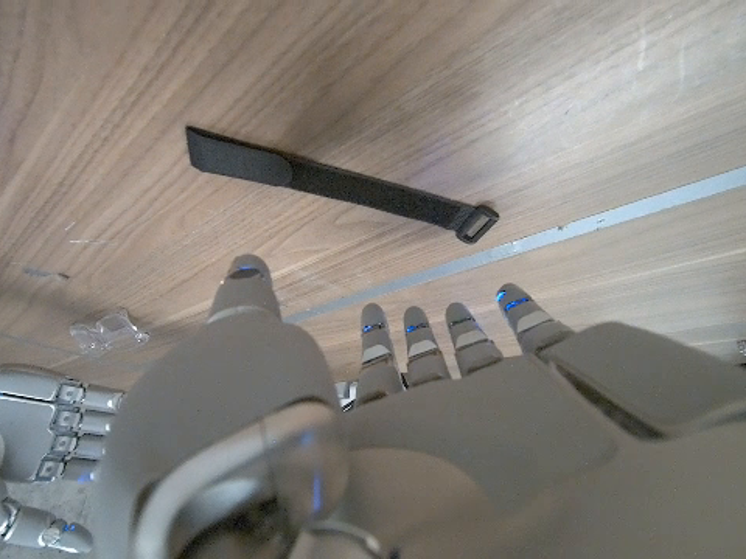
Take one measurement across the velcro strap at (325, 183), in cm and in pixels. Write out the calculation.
Real size ≈ 19.8 cm
Edges: (188, 147), (490, 227)
Size in pixels = √((490 − 188)² + (227 − 147)²) = 312 px
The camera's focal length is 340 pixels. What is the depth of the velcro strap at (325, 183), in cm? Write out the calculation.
Depth = focal length × real size / size in pixels = 340 × 19.8 / 312 = 21.6 cm
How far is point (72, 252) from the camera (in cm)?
30.3
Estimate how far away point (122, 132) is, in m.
0.194
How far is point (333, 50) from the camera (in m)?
0.153
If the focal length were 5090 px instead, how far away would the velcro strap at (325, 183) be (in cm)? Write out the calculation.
Depth = focal length × real size / size in pixels = 5090 × 19.8 / 312 = 323.0 cm
